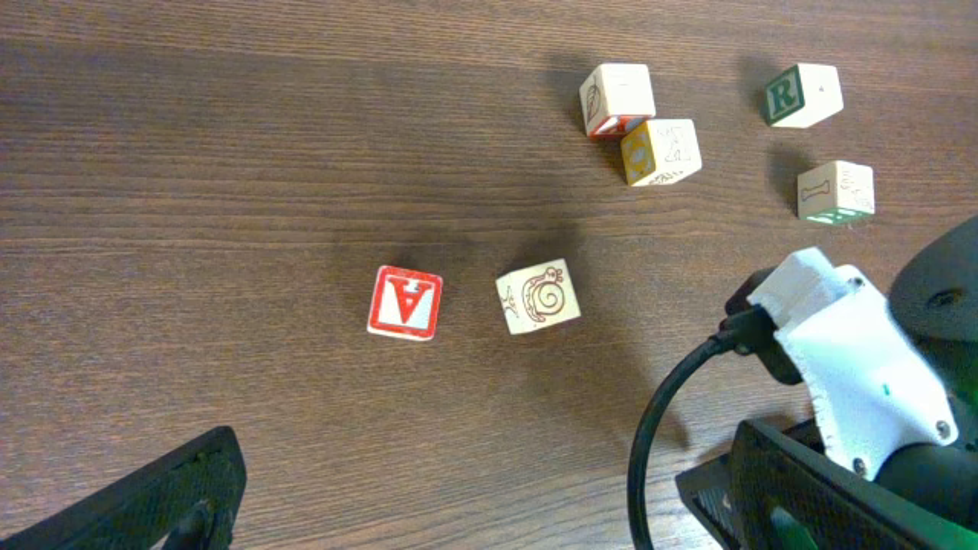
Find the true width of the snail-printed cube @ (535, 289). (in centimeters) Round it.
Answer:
4 centimeters
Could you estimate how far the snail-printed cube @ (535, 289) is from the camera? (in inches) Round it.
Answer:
10 inches
